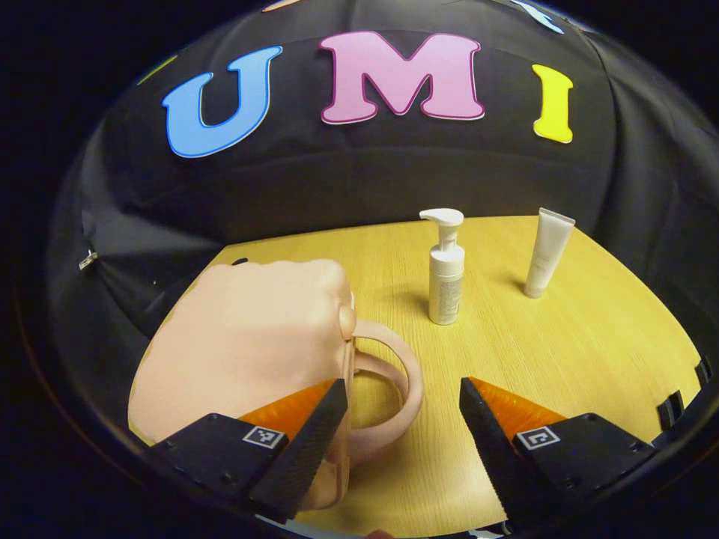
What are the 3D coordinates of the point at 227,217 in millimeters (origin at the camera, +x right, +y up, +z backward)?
(-383, 165, -596)

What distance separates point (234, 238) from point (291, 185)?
10.42 inches

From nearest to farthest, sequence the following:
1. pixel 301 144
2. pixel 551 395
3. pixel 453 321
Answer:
pixel 551 395, pixel 453 321, pixel 301 144

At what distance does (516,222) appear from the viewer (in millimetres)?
569

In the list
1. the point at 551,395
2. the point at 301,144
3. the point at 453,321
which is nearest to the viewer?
the point at 551,395

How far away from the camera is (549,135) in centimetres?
40.3

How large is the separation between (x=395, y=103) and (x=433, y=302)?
460 mm

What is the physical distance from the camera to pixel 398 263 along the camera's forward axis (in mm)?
491

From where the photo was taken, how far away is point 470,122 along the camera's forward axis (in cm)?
41.6

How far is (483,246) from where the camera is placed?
19.50 inches

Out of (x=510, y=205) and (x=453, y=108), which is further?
(x=510, y=205)

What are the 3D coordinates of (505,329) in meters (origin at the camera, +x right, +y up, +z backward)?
(0.217, -0.105, -0.302)

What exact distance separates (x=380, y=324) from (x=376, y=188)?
0.43 meters

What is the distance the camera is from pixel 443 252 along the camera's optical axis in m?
0.28

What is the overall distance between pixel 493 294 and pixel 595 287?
24.1 centimetres

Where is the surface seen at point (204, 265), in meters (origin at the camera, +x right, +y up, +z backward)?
(-0.510, 0.017, -0.661)

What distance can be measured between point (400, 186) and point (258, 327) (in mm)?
488

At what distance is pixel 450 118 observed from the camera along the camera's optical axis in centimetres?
41.2

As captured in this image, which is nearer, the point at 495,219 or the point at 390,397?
the point at 390,397

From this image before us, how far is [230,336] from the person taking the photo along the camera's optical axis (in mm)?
182

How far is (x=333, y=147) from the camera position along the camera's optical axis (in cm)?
47.6

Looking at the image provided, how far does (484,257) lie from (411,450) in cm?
43.7
